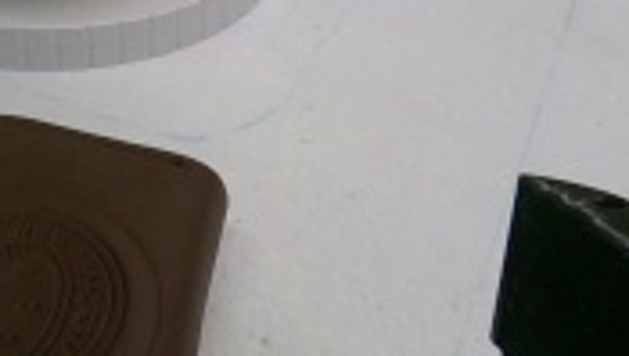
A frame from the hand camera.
Q: Is the surface at (354, 55) further back in the scene than the surface at (321, 231)? Answer yes or no.
A: Yes.
Q: For the log: distance between the surface at (418, 325) and the surface at (433, 228) in metres? Digits only.
A: 0.033
Q: For this photo, is the surface at (476, 127) or the surface at (433, 228) closer to the camera?
A: surface at (433, 228)
Q: camera distance: the surface at (569, 293) less than the surface at (479, 210)? Answer yes or no.
A: Yes.
Q: Tell me if the surface at (418, 325) is beyond 0.08 metres from the camera. Answer yes or no.
A: Yes.
